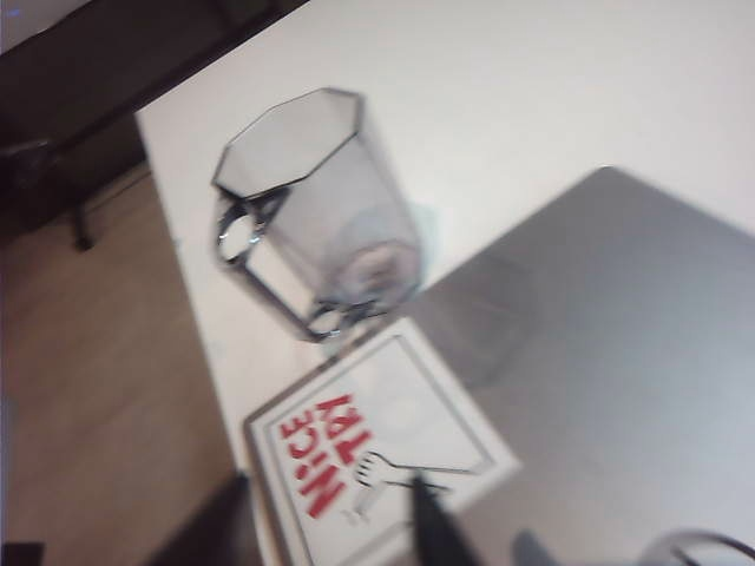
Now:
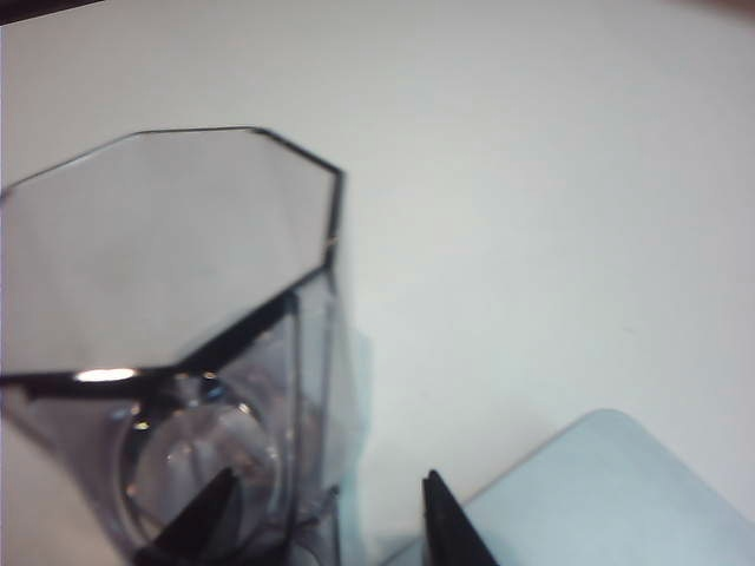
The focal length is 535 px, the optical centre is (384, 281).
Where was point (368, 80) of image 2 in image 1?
[474, 21]
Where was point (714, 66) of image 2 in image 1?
out of view
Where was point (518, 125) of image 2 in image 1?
[589, 20]
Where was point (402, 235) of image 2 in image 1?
[499, 117]
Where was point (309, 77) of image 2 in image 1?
[431, 32]
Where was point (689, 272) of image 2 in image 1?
[709, 88]
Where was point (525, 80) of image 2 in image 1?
out of view
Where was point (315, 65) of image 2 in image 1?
[435, 22]
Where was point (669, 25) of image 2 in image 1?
out of view
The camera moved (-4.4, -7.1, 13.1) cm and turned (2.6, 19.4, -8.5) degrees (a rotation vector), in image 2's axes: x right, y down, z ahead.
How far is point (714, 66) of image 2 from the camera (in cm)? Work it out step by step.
Match in image 1: out of view, so can't triangulate
Depth by eye ≈ 35.5 cm
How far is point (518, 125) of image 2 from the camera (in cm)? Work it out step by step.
Match in image 1: (589, 20)
Lens distortion: small
Without the rotation = (589, 20) rotated by (-2.6, -19.4, 8.5) degrees = (428, 85)
Shift in x = 428 − 518 = -90 px
Pixels from centre = 428 − 384 = 44 px
Depth = (focal length × move right − pixels from centre × move ahead) / shift = (535 × (-4.4) − 44 × 13.1) / (-90) = (-2354 − 576.4) / (-90) = -2930.4 / (-90) = 32.6 cm
